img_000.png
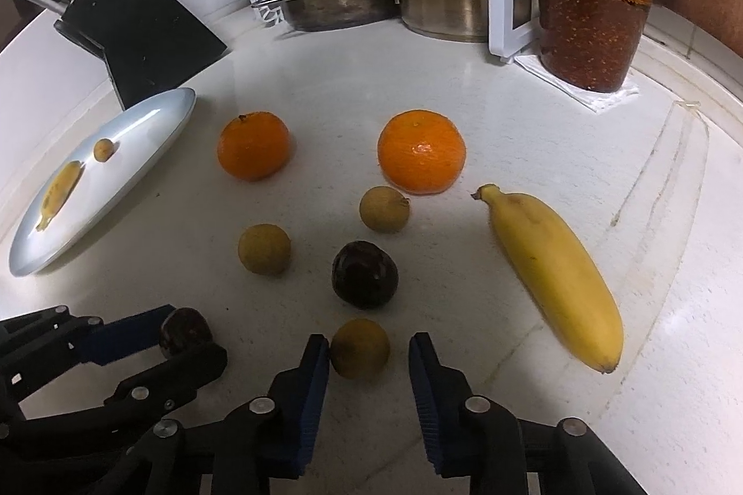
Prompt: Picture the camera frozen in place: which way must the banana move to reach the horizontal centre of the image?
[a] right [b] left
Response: [b]

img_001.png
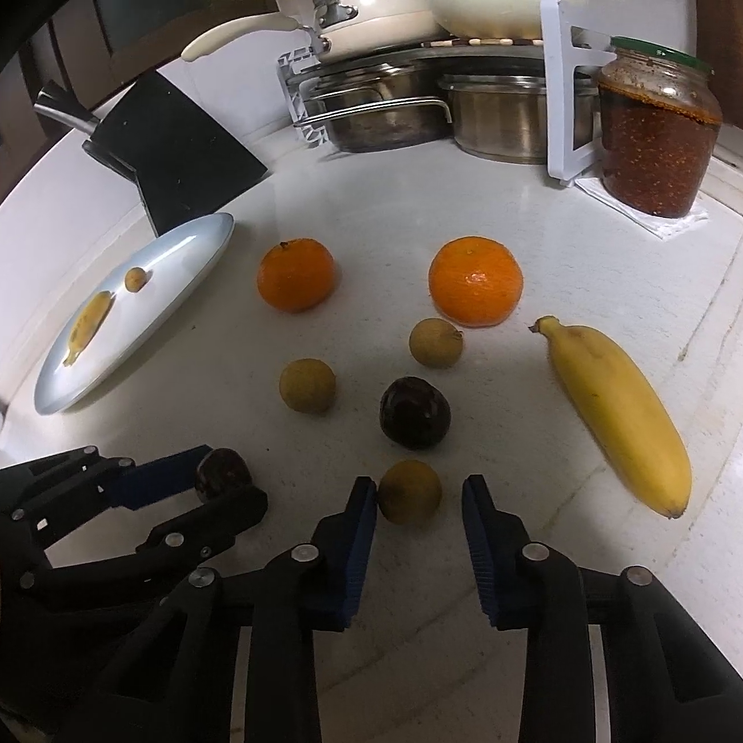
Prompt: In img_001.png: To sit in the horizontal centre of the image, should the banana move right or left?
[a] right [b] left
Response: [b]

